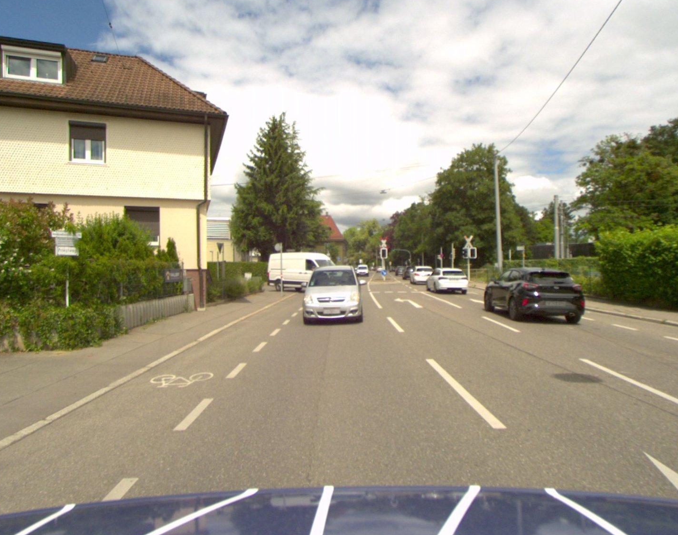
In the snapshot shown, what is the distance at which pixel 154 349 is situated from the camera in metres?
8.94

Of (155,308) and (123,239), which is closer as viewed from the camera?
(155,308)

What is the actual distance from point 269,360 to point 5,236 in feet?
17.3

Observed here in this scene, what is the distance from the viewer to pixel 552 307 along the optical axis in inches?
433

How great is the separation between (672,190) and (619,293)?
46679 mm

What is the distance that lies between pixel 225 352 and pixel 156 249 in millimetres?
8012

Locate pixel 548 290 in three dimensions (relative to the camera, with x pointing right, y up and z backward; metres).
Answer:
(5.23, -0.58, -10.99)

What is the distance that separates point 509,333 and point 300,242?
108 feet

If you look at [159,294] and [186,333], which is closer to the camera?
[186,333]

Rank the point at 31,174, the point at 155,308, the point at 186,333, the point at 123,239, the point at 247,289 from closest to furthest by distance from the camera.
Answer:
the point at 186,333
the point at 155,308
the point at 123,239
the point at 31,174
the point at 247,289

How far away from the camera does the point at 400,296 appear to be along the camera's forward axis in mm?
21782

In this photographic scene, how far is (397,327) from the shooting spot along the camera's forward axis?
36.3 feet

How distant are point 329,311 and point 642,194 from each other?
172ft

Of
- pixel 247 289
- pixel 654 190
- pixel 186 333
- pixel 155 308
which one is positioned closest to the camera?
pixel 186 333

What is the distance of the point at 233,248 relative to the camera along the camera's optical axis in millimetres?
78096

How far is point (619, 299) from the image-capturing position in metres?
17.4

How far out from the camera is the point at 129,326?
10.3 metres

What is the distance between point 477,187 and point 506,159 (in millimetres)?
4939

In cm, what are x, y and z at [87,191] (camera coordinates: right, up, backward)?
(-852, 255, -1439)

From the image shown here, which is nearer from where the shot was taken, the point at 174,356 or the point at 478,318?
the point at 174,356

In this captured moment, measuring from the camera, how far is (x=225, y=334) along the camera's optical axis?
37.0 ft

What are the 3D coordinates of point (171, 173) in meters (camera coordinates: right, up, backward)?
(-6.00, 3.34, -15.29)

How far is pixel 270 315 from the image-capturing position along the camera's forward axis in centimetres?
1527
